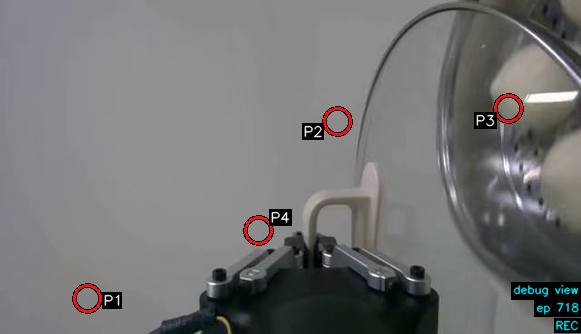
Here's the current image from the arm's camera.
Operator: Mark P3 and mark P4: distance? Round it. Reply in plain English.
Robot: approx 46 centimetres
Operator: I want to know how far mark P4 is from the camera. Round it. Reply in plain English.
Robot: Somewhere near 61 centimetres.
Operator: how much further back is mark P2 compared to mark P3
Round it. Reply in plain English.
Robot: 28 centimetres behind.
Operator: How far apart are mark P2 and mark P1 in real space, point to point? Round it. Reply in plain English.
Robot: Just about 66 centimetres.
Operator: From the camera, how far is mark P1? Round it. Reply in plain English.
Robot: Mark P1 sits about 65 centimetres away.
